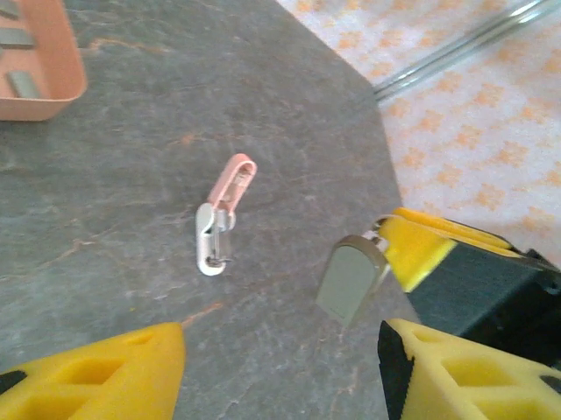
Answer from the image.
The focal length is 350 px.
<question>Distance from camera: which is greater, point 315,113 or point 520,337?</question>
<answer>Point 315,113.</answer>
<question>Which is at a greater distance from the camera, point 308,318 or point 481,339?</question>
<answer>Point 308,318.</answer>
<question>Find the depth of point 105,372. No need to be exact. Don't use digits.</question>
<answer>Seven centimetres.</answer>
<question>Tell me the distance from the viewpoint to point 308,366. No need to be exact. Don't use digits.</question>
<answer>Thirty-nine centimetres.</answer>
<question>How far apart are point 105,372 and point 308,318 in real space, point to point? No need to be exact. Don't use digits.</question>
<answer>Thirty-six centimetres.</answer>
